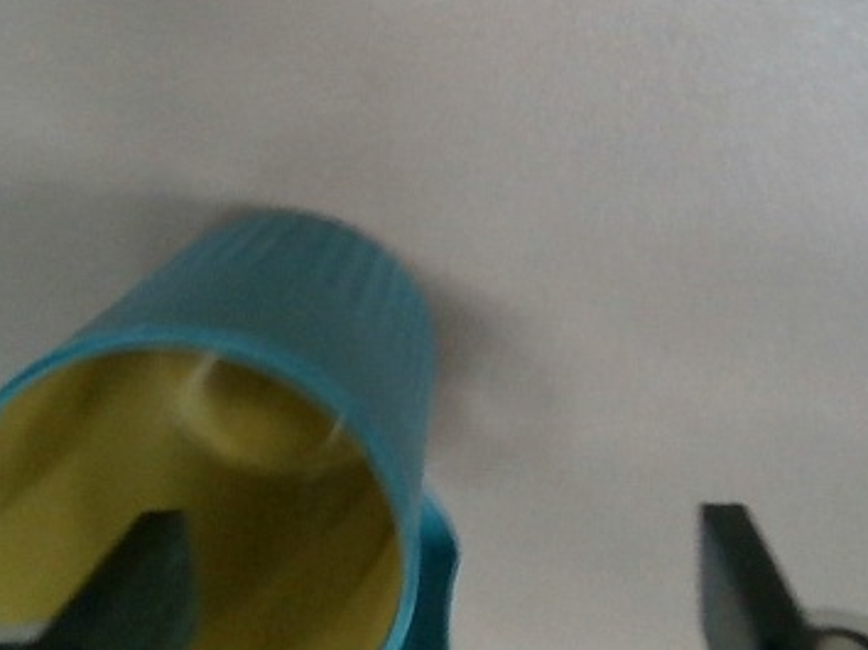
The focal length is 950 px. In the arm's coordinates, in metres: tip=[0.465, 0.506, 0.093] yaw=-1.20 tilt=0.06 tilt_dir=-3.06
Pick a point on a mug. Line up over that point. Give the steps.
Mug: at (243, 450)
Spot straight below the gripper: (470, 354)
Error right in the picture ≈ -0.060 m
Error up in the picture ≈ -0.024 m
Picture right, in the arm's axes = (cos(yaw), sin(yaw)) = (cos(-1.20), sin(-1.20)) = (0.362, -0.932)
Picture up, in the arm's axes = (-sin(yaw), cos(yaw)) = (0.932, 0.362)
Move = error right × picture right + error up × picture up = -0.060 × (0.362, -0.932) + (-0.024) × (0.932, 0.362) = (-0.044, 0.047) m
New position = tip + move = (0.465, 0.506) + (-0.044, 0.047) = (0.421, 0.553) m
Distance to move = √((-0.044)² + 0.047²) = 0.064 m
Lined up before moving (within 0.02 m)? 0.064 ≥ 0.02, so no
